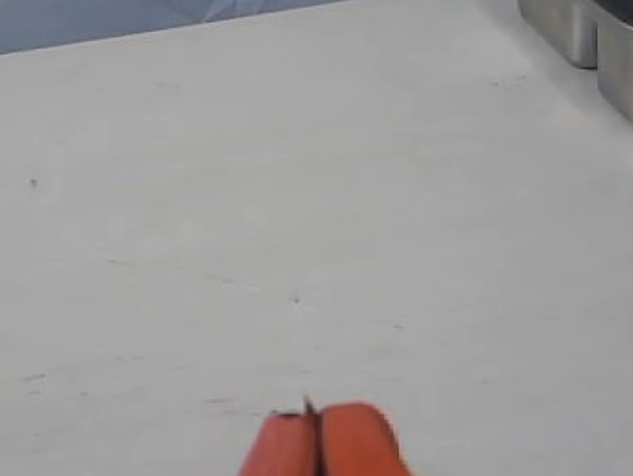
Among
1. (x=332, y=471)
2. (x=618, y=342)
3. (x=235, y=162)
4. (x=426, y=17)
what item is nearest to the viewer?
(x=332, y=471)

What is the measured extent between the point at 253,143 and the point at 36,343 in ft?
0.588

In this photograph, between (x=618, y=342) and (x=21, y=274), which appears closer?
(x=618, y=342)

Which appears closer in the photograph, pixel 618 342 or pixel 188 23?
pixel 618 342

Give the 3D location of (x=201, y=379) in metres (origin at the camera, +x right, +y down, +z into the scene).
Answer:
(-0.047, 0.058, 0.376)

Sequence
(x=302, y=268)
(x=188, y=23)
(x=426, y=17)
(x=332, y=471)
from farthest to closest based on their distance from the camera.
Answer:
(x=188, y=23), (x=426, y=17), (x=302, y=268), (x=332, y=471)

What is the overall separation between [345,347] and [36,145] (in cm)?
25.8

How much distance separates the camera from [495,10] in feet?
2.104

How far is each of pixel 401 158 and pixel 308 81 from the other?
111 mm

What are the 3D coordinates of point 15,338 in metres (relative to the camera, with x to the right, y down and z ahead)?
(-0.132, 0.044, 0.406)

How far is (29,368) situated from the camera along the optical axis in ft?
1.278

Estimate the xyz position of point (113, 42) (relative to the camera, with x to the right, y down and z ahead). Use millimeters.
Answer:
(-144, -139, 654)

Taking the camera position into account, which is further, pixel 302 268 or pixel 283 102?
pixel 283 102

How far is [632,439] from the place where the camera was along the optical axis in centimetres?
33.3

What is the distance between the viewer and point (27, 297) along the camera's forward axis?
16.89 inches

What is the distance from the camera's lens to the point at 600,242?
0.424 m

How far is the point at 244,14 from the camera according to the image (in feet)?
2.393

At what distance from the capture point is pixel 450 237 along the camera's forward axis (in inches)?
17.24

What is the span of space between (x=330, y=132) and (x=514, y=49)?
148mm

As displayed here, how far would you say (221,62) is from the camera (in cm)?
61.3

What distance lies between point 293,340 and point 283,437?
0.282 m

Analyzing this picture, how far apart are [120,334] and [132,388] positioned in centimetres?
3.4

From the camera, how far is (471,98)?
54.5 cm
